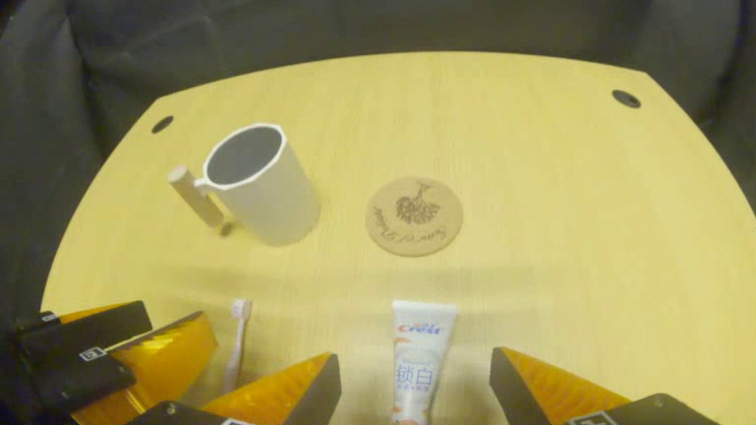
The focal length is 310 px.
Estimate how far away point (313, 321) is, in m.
0.24
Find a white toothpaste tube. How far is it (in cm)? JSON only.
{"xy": [411, 390], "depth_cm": 18.0}
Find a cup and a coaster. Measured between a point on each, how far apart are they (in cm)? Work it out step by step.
Cup: at (261, 183), depth ≈ 21.2 cm
Coaster: at (414, 215), depth ≈ 29.3 cm
Gap in the image plane ≈ 11.6 cm
Depth gap = 29.3 - 21.2 = 8.1 cm
Distance = sqrt(gap in the image plane^2 + depth gap^2) = sqrt(11.6^2 + 8.1^2) = 14.1 cm
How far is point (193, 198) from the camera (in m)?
0.22
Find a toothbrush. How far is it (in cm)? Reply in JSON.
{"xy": [240, 310], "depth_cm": 23.6}
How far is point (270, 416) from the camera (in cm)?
8.0
